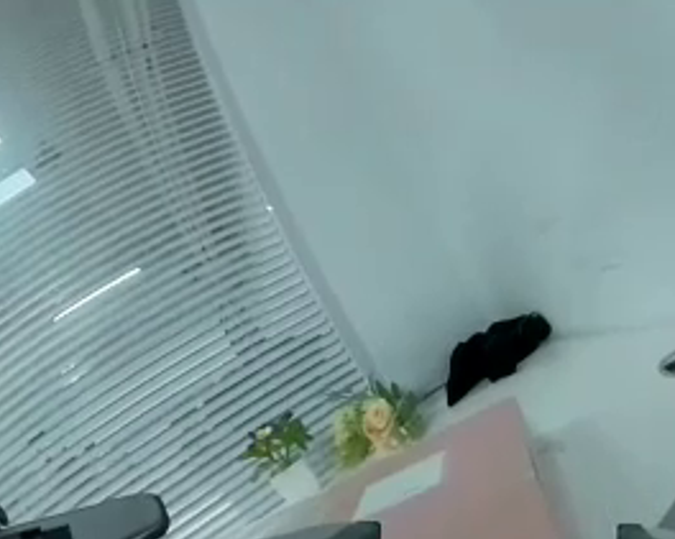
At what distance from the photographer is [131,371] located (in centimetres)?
73.3

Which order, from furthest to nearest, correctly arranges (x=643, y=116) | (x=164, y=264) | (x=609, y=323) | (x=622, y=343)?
(x=164, y=264), (x=609, y=323), (x=622, y=343), (x=643, y=116)

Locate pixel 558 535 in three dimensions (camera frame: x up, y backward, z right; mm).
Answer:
(-139, -148, 105)

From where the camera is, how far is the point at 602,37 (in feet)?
1.15

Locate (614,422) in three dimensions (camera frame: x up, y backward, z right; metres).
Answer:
(-0.143, -0.279, 0.253)

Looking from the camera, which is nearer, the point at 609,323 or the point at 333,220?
the point at 609,323

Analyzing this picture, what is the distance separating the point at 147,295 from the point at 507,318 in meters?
0.71

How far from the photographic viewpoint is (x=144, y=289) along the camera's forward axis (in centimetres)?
77.5

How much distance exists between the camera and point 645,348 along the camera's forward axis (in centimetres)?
36.8

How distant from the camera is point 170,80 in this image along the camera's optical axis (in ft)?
2.91

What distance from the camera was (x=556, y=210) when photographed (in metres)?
0.52

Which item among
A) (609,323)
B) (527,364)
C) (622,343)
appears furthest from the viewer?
(527,364)

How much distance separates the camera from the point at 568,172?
47.1 centimetres

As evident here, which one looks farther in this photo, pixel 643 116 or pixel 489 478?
pixel 643 116

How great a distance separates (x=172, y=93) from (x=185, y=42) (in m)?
0.14

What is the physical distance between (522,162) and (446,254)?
326mm

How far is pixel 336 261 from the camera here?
796 mm

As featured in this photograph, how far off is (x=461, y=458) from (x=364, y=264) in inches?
21.19

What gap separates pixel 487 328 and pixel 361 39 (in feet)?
2.27

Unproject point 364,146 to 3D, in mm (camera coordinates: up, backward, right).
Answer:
(269, -868, 50)

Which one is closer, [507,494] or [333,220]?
[507,494]

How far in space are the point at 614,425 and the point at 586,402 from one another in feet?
0.25

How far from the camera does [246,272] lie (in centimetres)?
81.8
